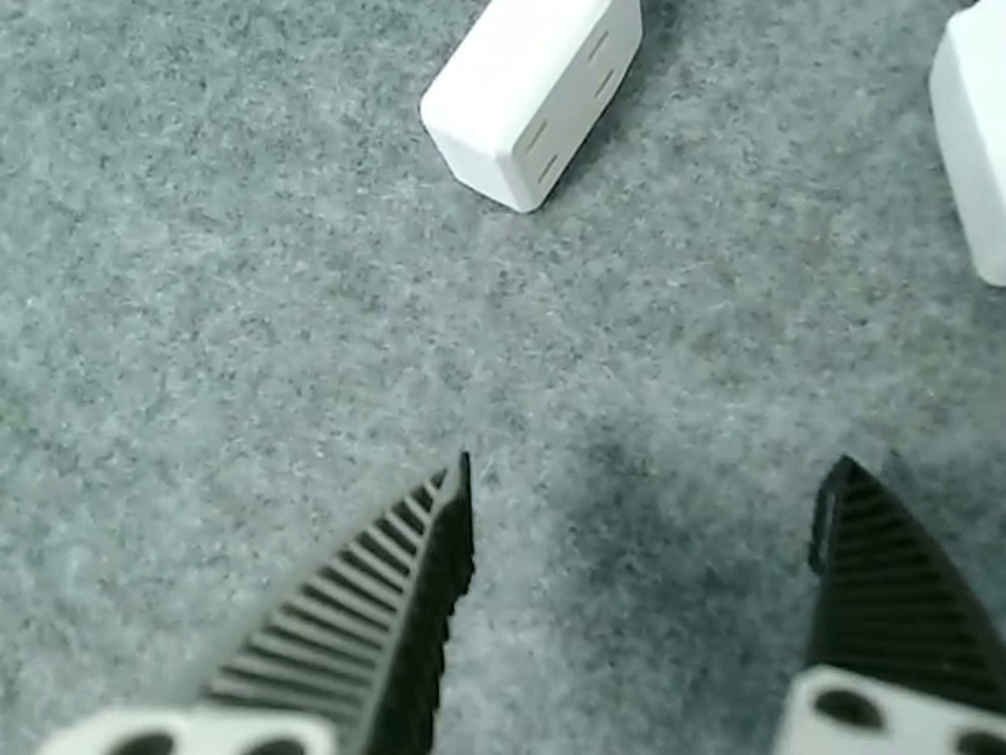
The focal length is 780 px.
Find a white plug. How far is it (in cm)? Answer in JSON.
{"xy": [517, 96], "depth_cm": 14.2}
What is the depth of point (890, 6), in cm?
16.3
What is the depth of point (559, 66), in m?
0.144
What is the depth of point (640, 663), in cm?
14.2
